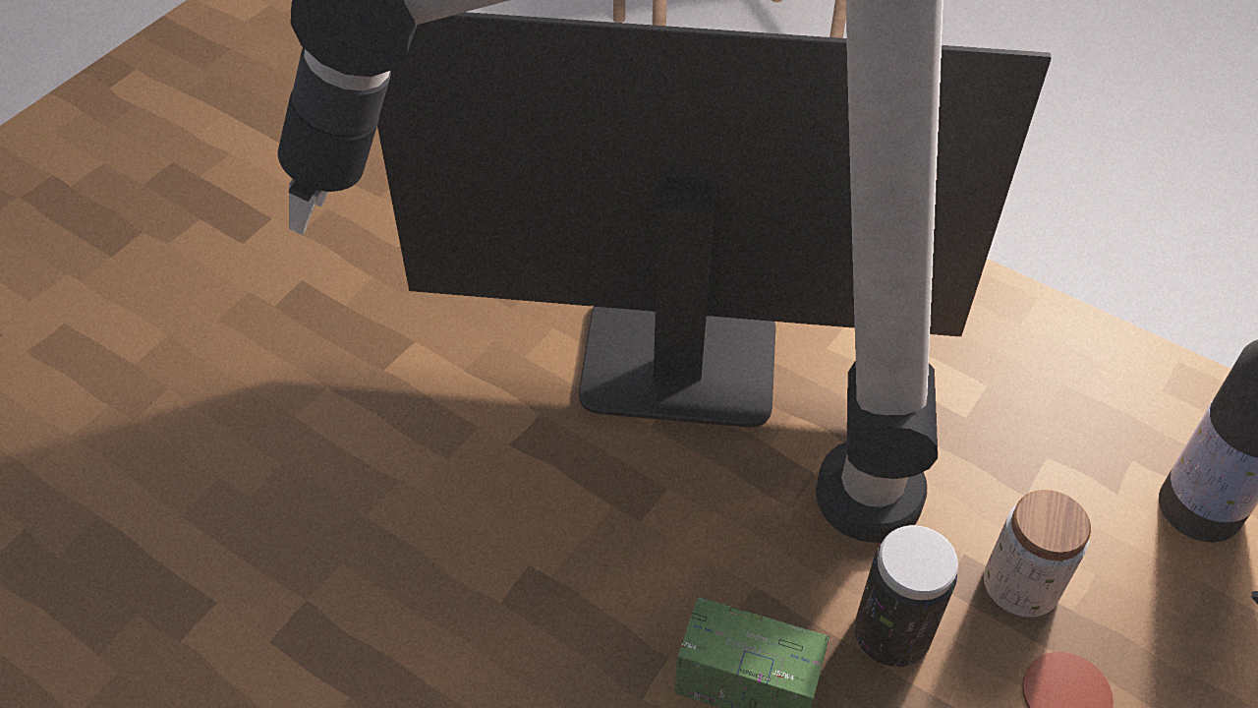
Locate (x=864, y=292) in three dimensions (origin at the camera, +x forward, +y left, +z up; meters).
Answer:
(1.107, -0.202, 0.053)

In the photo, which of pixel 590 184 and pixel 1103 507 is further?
pixel 1103 507

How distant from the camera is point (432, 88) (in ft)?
3.990

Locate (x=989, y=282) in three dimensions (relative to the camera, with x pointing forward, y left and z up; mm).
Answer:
(1587, -442, 87)

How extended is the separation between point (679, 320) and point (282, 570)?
0.492 meters

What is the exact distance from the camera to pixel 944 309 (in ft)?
4.529

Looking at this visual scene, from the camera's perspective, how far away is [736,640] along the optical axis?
119.7 centimetres

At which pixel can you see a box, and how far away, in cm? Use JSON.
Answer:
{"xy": [747, 660], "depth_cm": 118.5}

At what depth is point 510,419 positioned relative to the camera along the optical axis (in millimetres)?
1454

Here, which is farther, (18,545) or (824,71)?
(18,545)

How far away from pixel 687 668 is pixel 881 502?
0.284m

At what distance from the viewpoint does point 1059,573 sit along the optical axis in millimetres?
1230

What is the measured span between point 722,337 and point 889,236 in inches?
19.54

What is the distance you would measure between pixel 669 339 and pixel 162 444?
573mm

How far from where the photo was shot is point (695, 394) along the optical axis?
146.4cm

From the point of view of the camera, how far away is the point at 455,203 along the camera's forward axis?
133.3 centimetres

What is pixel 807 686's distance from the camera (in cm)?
116.9

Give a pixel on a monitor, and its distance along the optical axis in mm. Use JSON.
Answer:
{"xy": [673, 190], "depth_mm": 1286}

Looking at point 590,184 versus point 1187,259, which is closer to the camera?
point 590,184
